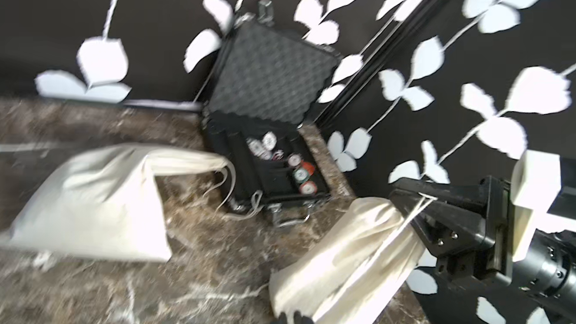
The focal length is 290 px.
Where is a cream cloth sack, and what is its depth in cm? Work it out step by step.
Position in the image: (92, 214)
Edges: (105, 259), (113, 145)
Size in the image = sqrt((113 - 105)^2 + (259 - 145)^2) = 114 px
Physical size: about 14.0 cm
Depth = focal length * physical size / size in the image = 290 * 14.0 / 114 = 35.6 cm
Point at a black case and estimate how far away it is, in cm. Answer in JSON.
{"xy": [269, 77], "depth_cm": 64.4}
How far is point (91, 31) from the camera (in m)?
0.450
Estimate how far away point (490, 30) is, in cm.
68.5
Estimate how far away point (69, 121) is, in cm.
47.0
